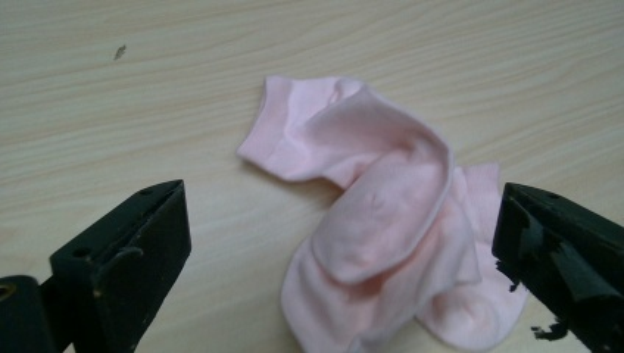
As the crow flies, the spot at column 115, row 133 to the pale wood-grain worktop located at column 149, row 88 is 39 mm.
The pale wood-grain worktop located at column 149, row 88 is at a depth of 216 mm.
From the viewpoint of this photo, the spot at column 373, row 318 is 154 mm away.
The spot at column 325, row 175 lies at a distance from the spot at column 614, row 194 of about 176 mm.
